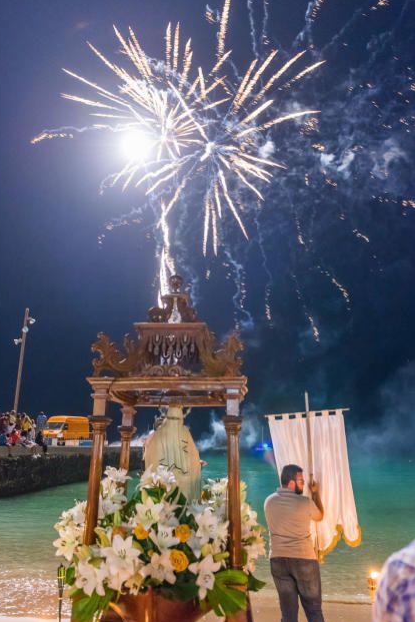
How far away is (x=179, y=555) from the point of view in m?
4.02

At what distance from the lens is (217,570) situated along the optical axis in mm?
4114

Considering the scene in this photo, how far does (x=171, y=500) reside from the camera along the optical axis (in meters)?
4.46

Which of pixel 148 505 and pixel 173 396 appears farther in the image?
pixel 173 396

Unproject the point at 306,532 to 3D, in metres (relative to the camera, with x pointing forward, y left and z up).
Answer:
(5.64, -1.14, -2.57)

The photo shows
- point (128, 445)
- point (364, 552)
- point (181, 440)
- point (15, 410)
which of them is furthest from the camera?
point (15, 410)

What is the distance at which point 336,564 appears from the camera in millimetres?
14610

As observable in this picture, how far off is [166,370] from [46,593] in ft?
27.2

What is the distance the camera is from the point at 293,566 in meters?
5.60

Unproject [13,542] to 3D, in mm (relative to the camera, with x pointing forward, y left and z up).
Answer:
(16115, 6429, -7716)

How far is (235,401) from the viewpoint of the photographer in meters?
4.78

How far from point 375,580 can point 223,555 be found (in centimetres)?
412

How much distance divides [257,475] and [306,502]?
52593 millimetres

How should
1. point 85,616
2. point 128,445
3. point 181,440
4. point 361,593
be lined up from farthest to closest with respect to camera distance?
1. point 361,593
2. point 128,445
3. point 181,440
4. point 85,616

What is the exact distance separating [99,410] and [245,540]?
6.43 feet

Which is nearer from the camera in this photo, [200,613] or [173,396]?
[200,613]

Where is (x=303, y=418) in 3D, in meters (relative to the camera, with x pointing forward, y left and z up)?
(7.78, -1.53, -1.74)

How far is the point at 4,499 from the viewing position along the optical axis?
25830 mm

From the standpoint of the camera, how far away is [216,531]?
13.9 feet

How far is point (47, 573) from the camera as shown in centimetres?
1222

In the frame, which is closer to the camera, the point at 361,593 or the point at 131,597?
the point at 131,597

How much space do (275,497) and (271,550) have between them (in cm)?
63

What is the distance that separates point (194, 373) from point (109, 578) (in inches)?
74.1
